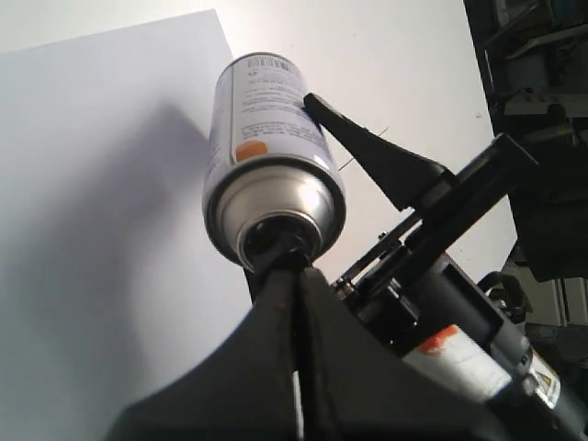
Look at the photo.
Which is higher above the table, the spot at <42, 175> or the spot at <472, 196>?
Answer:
spot at <472, 196>
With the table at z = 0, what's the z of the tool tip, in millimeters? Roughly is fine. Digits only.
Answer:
162
